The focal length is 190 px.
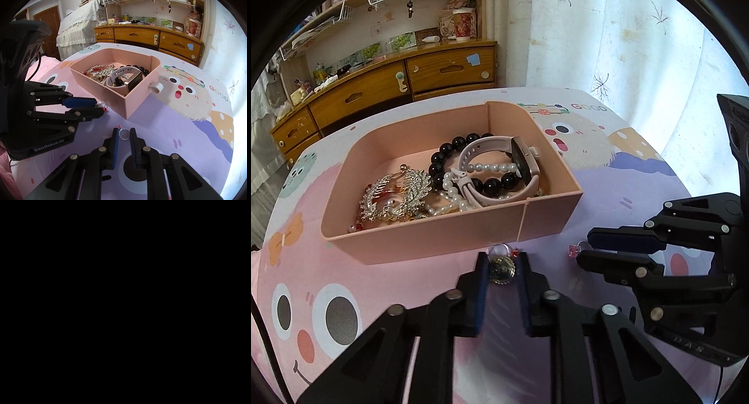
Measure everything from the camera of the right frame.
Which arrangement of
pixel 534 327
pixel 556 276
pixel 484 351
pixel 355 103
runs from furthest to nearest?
pixel 355 103, pixel 556 276, pixel 484 351, pixel 534 327

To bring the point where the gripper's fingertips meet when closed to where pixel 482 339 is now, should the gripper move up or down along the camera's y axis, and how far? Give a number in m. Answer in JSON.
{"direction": "down", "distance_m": 0.047}

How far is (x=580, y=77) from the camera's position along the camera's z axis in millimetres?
339

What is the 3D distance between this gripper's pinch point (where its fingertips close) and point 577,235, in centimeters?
6.6

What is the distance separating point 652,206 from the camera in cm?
16.3

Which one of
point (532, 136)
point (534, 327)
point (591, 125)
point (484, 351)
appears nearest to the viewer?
point (534, 327)

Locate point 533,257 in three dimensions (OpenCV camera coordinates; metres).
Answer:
(0.025, 0.034, 0.134)

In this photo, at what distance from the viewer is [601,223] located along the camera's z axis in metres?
0.150

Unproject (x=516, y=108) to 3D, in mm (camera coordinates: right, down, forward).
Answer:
(17, -99, 168)

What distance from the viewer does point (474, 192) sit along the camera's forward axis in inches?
4.82

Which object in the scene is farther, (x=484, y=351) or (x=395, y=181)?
(x=395, y=181)

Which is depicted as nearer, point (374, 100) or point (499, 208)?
point (499, 208)

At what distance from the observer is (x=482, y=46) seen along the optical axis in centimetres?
51.7

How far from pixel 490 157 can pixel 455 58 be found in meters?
0.636

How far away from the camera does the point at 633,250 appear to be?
0.352 feet

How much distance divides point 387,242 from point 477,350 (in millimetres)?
88

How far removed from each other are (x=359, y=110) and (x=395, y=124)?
0.705m

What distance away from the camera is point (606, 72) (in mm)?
259

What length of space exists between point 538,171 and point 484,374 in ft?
0.446

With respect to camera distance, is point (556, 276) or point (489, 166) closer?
point (556, 276)

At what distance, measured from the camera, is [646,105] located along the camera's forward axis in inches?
8.39

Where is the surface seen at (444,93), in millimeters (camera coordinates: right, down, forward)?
(-219, -475, 646)

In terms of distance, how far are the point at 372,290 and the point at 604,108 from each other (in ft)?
1.445

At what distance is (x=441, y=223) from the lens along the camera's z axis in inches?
3.92

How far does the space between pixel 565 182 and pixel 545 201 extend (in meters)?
0.028

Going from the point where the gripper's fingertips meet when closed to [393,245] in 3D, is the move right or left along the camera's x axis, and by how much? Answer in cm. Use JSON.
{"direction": "left", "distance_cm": 6.7}

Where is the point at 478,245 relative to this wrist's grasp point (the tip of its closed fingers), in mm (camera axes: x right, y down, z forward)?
(-14, -11, 0)
